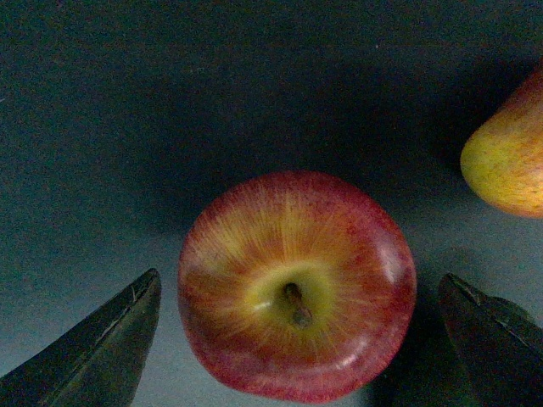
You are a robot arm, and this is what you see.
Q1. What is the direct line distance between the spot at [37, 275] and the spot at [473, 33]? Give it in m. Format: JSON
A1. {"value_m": 0.239}

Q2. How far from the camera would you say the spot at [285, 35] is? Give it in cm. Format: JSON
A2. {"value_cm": 16.2}

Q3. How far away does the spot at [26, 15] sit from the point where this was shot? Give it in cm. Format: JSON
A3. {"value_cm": 15.4}

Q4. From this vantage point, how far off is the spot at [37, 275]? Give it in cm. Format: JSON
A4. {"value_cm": 15.3}

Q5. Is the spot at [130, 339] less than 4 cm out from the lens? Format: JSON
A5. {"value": false}

